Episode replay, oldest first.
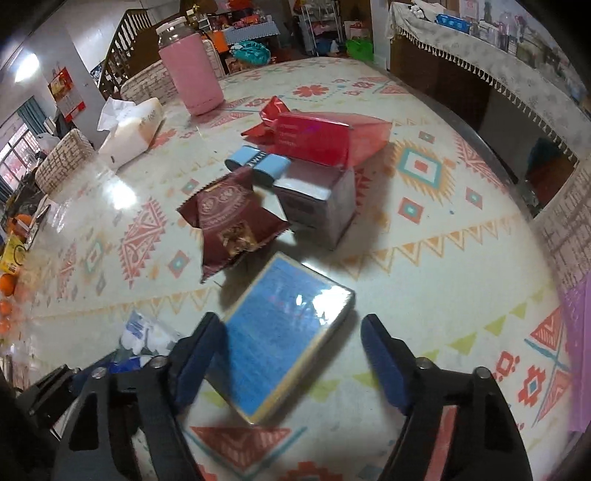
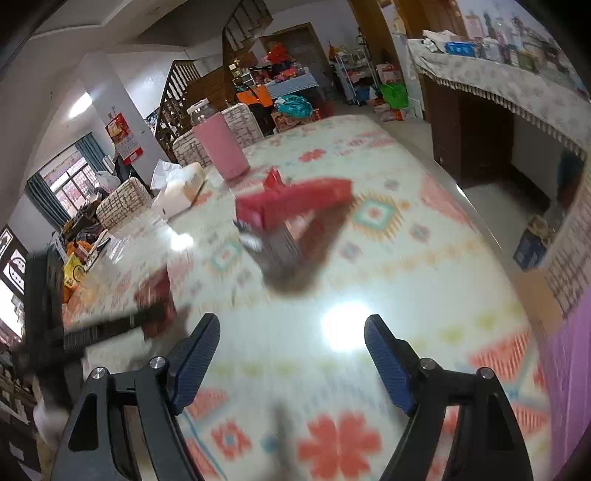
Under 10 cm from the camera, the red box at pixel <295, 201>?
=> No
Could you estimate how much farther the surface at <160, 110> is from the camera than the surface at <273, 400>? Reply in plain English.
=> The depth of the surface at <160, 110> exceeds that of the surface at <273, 400> by 251.5 cm.
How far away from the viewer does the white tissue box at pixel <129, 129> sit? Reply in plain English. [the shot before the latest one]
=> The depth at the white tissue box at pixel <129, 129> is 24.7 cm.
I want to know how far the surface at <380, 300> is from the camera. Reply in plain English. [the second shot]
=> The depth of the surface at <380, 300> is 16.5 cm.
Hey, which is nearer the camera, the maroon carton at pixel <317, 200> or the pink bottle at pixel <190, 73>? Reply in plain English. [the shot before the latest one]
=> Looking at the maroon carton at pixel <317, 200> and the pink bottle at pixel <190, 73>, the camera sits closer to the maroon carton.
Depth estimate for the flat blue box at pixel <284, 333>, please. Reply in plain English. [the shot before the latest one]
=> The estimated depth of the flat blue box at pixel <284, 333> from the camera is 11.1 cm.
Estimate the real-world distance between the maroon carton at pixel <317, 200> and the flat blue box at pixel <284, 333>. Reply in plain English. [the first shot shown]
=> As the crow flies, the maroon carton at pixel <317, 200> to the flat blue box at pixel <284, 333> is 6.9 cm.
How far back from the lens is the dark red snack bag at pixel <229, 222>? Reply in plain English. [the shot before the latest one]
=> From the lens, the dark red snack bag at pixel <229, 222> is about 12.9 cm away.
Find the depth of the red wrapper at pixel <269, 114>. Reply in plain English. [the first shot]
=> The photo places the red wrapper at pixel <269, 114> at a depth of 21.3 cm.
